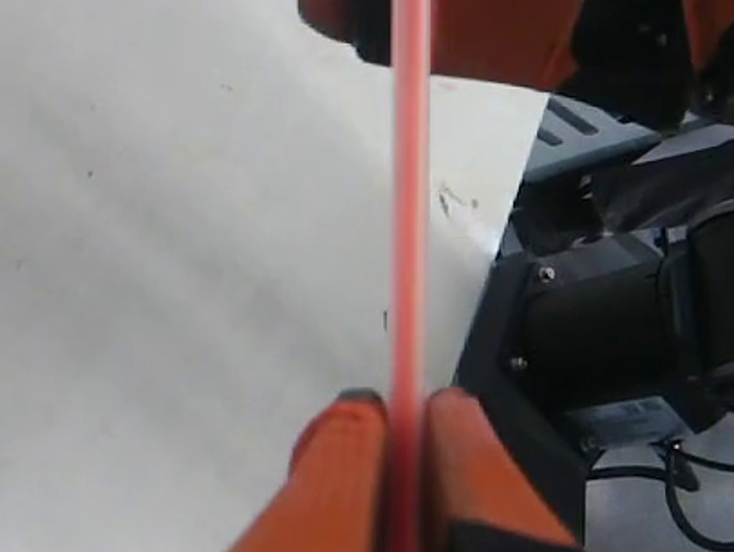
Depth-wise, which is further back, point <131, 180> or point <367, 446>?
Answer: point <131, 180>
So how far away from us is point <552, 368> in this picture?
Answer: about 48.7 cm
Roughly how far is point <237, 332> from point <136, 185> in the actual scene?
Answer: about 7.6 cm
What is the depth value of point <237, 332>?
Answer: about 39.1 cm
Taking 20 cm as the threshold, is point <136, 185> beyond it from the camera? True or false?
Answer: true
